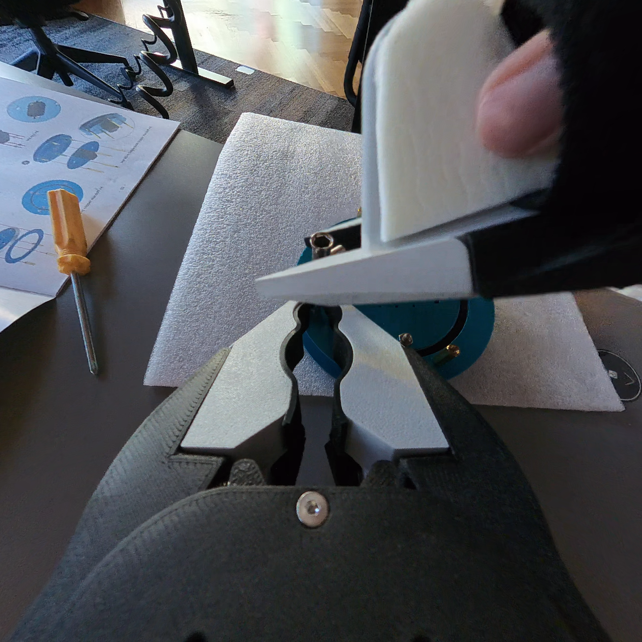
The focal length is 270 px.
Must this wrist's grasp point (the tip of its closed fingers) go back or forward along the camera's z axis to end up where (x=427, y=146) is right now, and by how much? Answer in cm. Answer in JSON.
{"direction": "back", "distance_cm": 9.6}

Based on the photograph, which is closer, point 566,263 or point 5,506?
point 566,263

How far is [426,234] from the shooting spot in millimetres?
64

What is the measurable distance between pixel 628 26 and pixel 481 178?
0.025m

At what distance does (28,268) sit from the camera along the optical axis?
0.595 feet

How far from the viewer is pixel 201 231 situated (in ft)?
0.673

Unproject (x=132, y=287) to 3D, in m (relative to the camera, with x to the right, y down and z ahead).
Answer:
(-0.129, -0.023, 0.184)

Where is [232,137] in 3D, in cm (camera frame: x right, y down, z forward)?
(-8.6, -17.8, 26.2)

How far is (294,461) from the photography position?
0.142m

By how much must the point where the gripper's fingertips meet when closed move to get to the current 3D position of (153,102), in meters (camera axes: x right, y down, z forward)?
(-0.230, -0.286, 0.217)

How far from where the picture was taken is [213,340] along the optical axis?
168 mm

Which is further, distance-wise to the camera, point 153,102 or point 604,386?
point 153,102

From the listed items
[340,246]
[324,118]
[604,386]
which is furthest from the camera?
[324,118]

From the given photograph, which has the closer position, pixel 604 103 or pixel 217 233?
pixel 604 103

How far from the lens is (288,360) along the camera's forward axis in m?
0.099

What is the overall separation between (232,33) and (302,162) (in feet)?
8.756

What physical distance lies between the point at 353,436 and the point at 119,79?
2.356 metres

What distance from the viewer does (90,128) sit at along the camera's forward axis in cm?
25.0

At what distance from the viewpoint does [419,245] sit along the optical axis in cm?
6.1

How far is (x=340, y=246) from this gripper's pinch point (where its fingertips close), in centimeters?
3.8

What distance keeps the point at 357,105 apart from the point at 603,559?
31.80 inches

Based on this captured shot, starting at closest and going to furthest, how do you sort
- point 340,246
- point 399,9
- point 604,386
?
point 340,246 → point 604,386 → point 399,9

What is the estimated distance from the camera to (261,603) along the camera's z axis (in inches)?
1.57

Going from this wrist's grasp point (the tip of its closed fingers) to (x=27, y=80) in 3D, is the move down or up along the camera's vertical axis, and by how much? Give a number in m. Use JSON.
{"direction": "up", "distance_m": 0.245}

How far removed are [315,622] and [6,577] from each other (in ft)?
0.552

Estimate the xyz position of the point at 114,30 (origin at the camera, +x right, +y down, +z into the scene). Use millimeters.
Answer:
(-1401, -1971, 1831)

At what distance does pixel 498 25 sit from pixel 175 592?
0.108m
